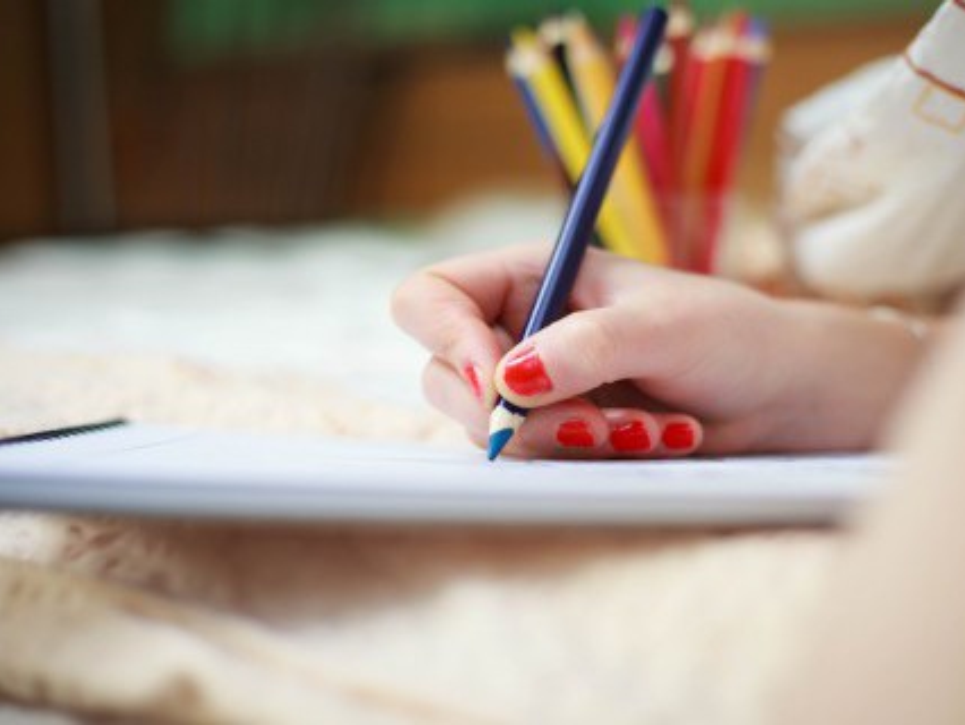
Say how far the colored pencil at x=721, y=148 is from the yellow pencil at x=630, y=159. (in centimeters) The distance is about 8.3 centimeters.
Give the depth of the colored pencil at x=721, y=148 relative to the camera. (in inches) The depth is 31.7 inches.
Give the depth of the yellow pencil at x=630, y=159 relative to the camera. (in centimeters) About 73.9 centimeters.
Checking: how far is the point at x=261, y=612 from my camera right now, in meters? It's 0.414 meters away.
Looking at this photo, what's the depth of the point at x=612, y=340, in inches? About 19.2 inches.
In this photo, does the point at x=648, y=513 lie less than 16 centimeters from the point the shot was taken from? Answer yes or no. no
